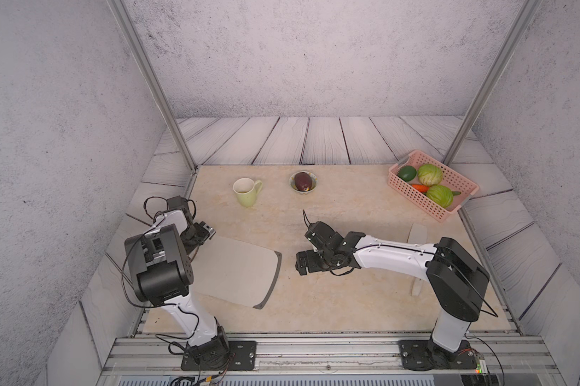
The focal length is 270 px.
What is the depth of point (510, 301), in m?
0.886
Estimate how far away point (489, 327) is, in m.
0.798
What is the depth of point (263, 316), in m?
0.822
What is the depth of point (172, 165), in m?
1.113
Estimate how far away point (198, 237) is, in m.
0.858
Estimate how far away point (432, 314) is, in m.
0.819
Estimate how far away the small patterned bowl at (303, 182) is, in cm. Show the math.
Endpoints: (289, 182), (317, 182)
True size ≈ 11.6 cm
Size in the image = 317 − 289 = 28 px
Distance from the camera = focal length × true size / size in the image = 270 × 11.6 / 28 = 111.9 cm
